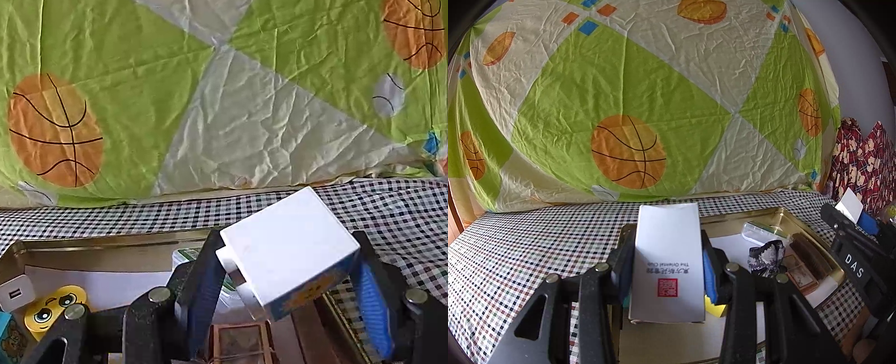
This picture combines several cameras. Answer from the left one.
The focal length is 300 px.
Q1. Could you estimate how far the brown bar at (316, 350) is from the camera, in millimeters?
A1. 153 millimeters.

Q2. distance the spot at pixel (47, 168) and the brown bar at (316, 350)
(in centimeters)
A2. 38.9 centimeters.

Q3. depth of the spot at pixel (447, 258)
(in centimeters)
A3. 23.9 centimeters.

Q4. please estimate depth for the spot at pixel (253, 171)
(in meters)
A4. 0.410 meters.

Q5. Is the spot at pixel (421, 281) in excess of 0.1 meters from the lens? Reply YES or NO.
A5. YES.

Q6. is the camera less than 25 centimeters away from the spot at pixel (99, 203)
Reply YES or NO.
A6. NO.

